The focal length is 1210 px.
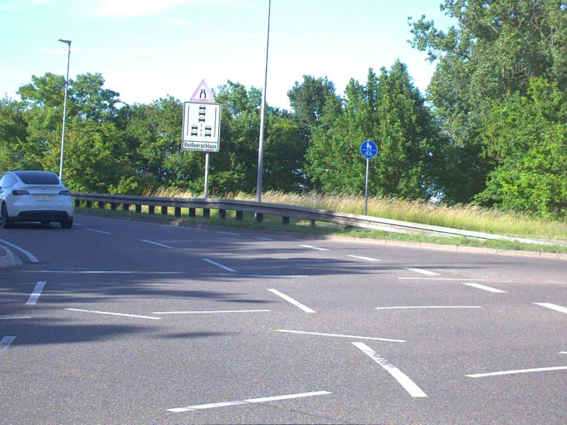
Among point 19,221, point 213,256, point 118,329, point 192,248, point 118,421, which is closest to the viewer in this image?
point 118,421

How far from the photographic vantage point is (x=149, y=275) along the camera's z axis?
1972 cm

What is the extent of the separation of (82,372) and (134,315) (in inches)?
164

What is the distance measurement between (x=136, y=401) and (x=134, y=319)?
5144 mm

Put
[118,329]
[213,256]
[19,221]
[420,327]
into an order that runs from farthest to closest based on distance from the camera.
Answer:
[19,221] → [213,256] → [420,327] → [118,329]

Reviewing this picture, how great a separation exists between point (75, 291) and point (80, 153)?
55580mm

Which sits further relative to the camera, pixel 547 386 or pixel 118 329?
pixel 118 329

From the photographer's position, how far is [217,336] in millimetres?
12516

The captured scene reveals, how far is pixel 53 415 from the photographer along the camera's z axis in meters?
8.18

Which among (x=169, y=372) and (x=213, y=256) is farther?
(x=213, y=256)

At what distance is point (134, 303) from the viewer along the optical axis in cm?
1552

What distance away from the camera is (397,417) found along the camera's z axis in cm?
840

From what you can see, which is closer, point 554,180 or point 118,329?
point 118,329

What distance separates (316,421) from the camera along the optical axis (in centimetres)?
818

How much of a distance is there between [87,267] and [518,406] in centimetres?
1317

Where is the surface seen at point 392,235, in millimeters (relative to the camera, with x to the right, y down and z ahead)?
(2683, 557, 29789)

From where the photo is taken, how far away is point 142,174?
7450cm

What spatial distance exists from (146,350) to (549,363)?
3754 mm

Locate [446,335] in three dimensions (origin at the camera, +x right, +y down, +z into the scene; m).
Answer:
(1.77, 1.33, 13.13)

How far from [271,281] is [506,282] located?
4045mm

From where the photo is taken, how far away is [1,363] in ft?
33.8

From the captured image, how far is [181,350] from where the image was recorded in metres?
11.6

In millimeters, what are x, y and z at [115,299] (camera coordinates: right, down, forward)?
(-2206, 1132, 15941)
